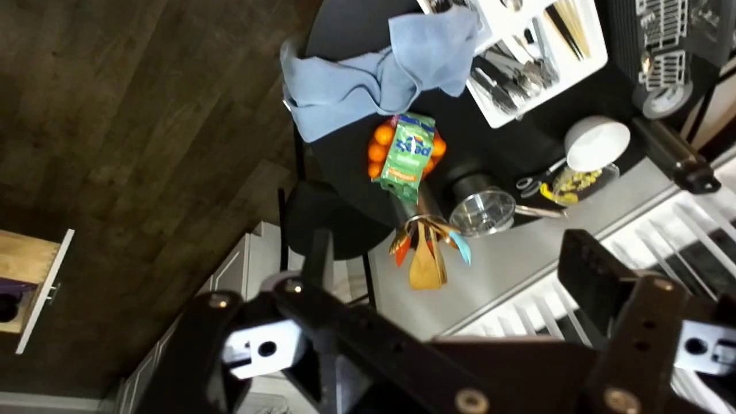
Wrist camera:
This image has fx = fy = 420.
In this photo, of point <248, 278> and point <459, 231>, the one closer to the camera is point <459, 231>.
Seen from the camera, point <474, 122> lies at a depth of 100.8cm.
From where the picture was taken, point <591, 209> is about 132.5cm away.
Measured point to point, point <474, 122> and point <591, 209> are 58.6cm apart.
